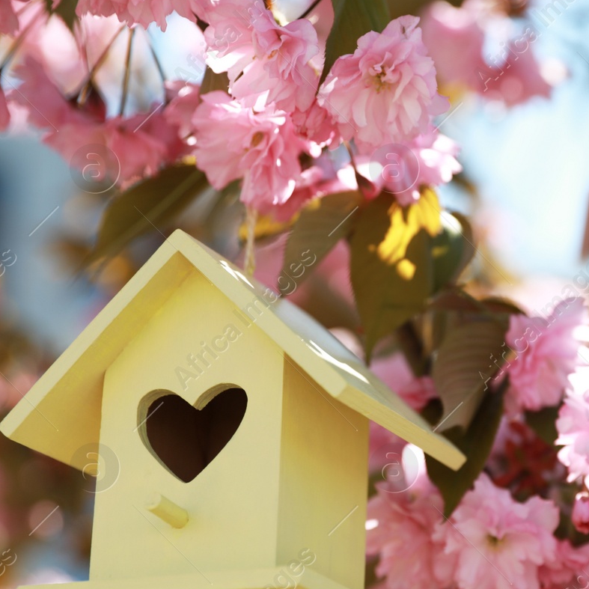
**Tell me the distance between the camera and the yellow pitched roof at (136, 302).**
Along the camera's viewing axis, the yellow pitched roof at (136, 302) is 58.8 cm out.

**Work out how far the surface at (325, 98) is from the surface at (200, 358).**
The actual distance between the surface at (325, 98) and the surface at (200, 358) is close to 10.0 cm.

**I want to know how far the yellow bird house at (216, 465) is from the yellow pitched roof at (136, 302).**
The vector from the yellow bird house at (216, 465) to the yellow pitched roof at (136, 302) has a length of 6.5 cm.

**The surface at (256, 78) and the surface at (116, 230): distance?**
The vector from the surface at (256, 78) to the surface at (116, 230) has a length of 11.6 cm.

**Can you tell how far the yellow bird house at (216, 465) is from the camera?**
Looking through the camera, the yellow bird house at (216, 465) is about 57.1 cm away.

